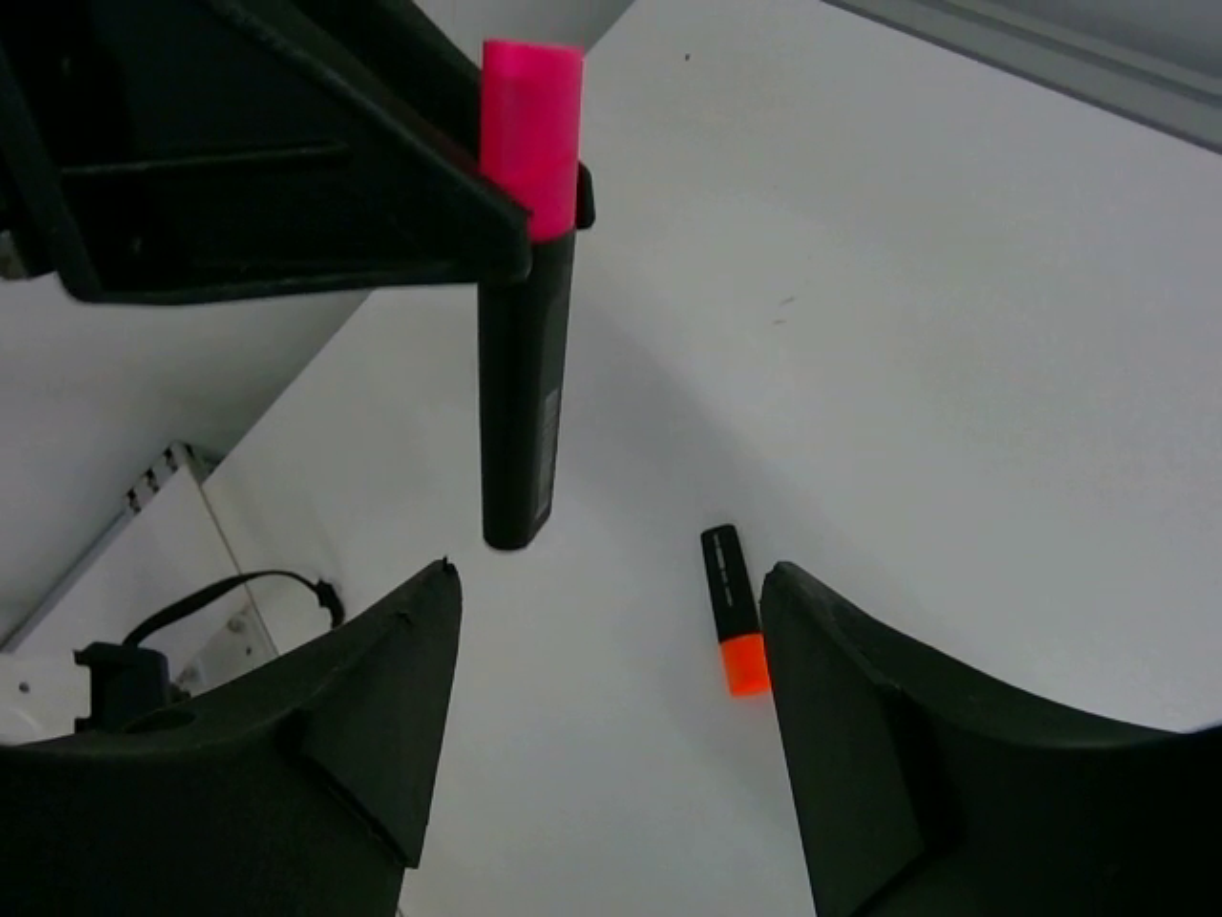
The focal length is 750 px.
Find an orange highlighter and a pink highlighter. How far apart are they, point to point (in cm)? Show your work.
Orange highlighter: at (736, 616), depth ~ 45.5 cm
Pink highlighter: at (531, 81), depth ~ 13.1 cm
Difference in the image plane ~ 17.8 cm
Depth difference = 45.5 - 13.1 = 32.4 cm
Straight-line distance = sqrt(difference in the image plane**2 + depth difference**2) = sqrt(17.8**2 + 32.4**2) = 37.0 cm
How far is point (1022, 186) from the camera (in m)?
0.482
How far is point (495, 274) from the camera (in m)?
0.136
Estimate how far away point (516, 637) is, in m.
0.531
